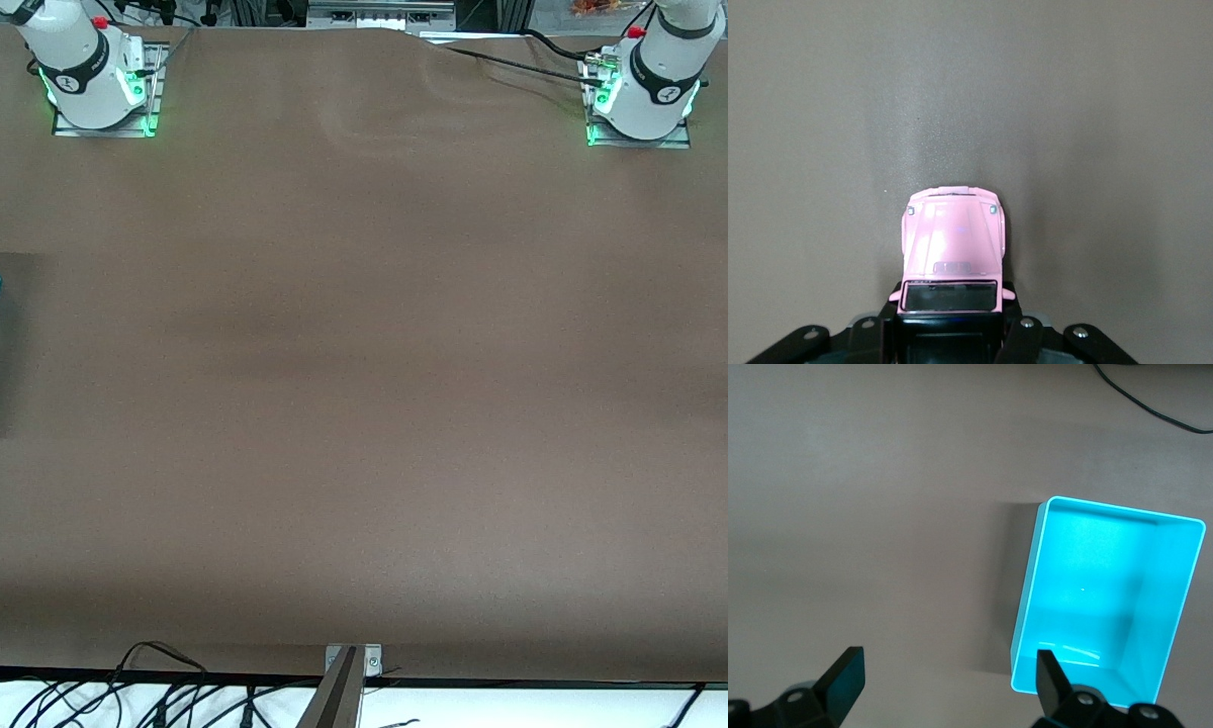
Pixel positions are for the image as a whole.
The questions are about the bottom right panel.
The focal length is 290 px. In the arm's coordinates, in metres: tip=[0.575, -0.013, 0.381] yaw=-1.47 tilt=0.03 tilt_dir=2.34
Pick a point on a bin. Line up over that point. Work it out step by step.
Bin: at (1025, 600)
Spot straight below the gripper: (970, 551)
Offset right in the image ≈ 0.087 m
Offset up in the image ≈ -0.061 m
Image right, in the arm's axes = (cos(yaw), sin(yaw)) = (cos(-1.47), sin(-1.47)) = (0.101, -0.995)
Image up, in the arm's axes = (-sin(yaw), cos(yaw)) = (0.995, 0.101)
Move = offset right * image right + offset up * image up = 0.087 * (0.101, -0.995) + (-0.061) * (0.995, 0.101) = (-0.052, -0.093) m
New position = tip + move = (0.575, -0.013) + (-0.052, -0.093) = (0.523, -0.106) m
Distance to move = sqrt((-0.052)^2 + (-0.093)^2) = 0.107 m
Lined up before moving (within 0.02 m)? 0.107 >= 0.02, so no
